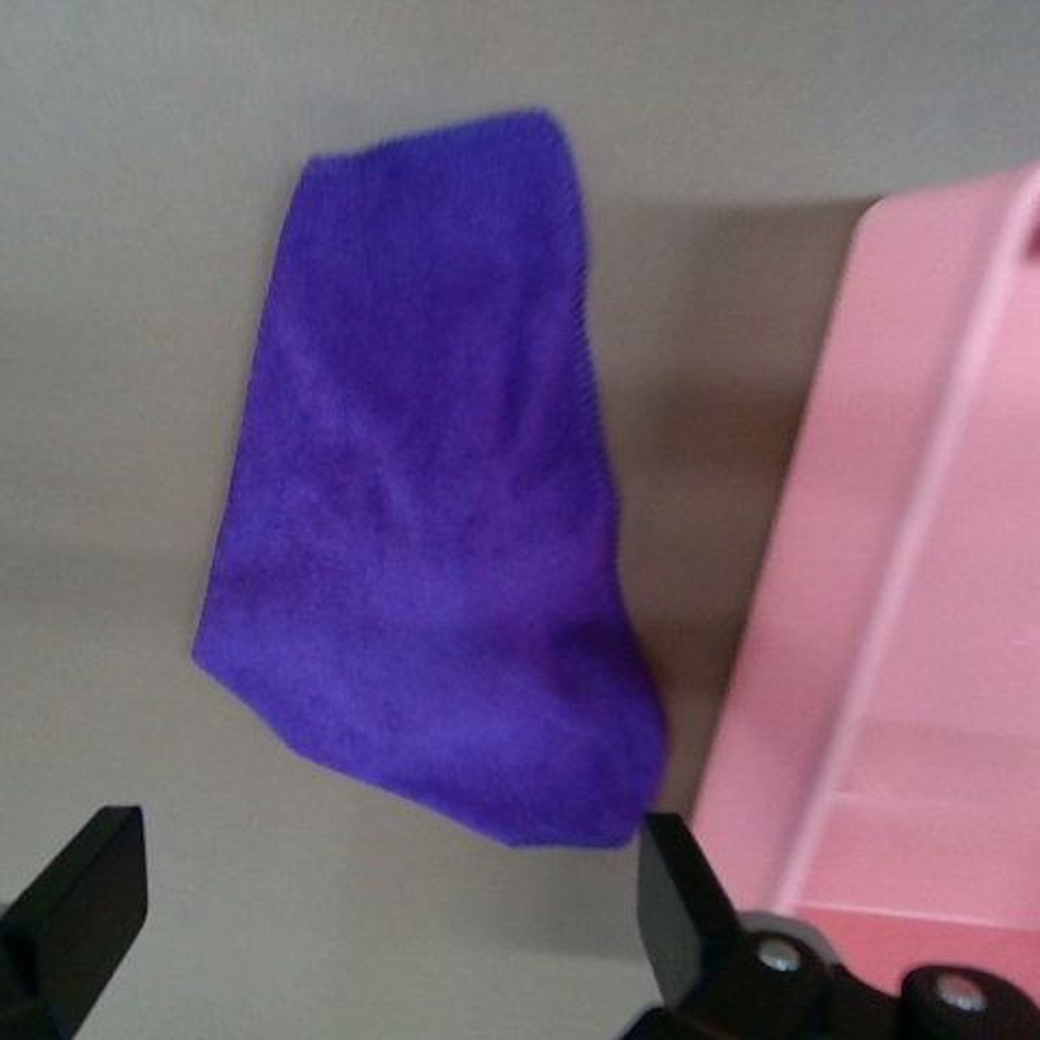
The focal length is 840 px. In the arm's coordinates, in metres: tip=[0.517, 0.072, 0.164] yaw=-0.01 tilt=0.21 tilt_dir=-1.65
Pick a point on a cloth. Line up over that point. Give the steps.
Cloth: pixel (432, 544)
Spot straight below the gripper: (428, 543)
Gap right in the picture ≈ 0.002 m
Gap up in the picture ≈ -0.001 m
Picture right, in the arm's axes = (cos(yaw), sin(yaw)) = (cos(-0.01), sin(-0.01)) = (1.000, -0.010)
Picture up, in the arm's axes = (-sin(yaw), cos(yaw)) = (0.010, 1.000)
Move = gap right × picture right + gap up × picture up = 0.002 × (1.000, -0.010) + (-0.001) × (0.010, 1.000) = (0.002, -0.001) m
Goal = tip + move = (0.517, 0.072) + (0.002, -0.001) = (0.519, 0.071) m
Length of the move = √(0.002² + (-0.001)²) = 0.002 m
Lined up to begin with (within 0.02 m)? 0.002 < 0.02, so yes
